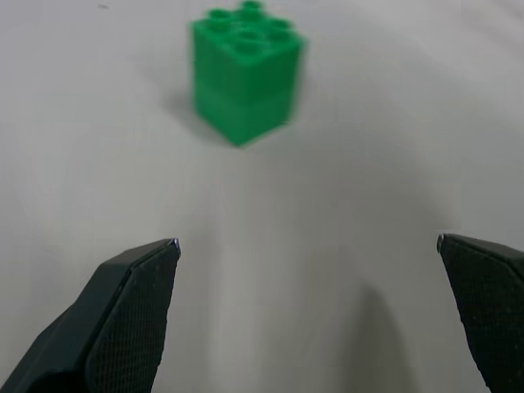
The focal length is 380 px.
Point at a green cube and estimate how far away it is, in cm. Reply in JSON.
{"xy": [247, 81], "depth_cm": 14.3}
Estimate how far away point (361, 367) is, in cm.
11.2
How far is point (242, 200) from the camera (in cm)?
15.0
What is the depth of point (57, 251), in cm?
12.7
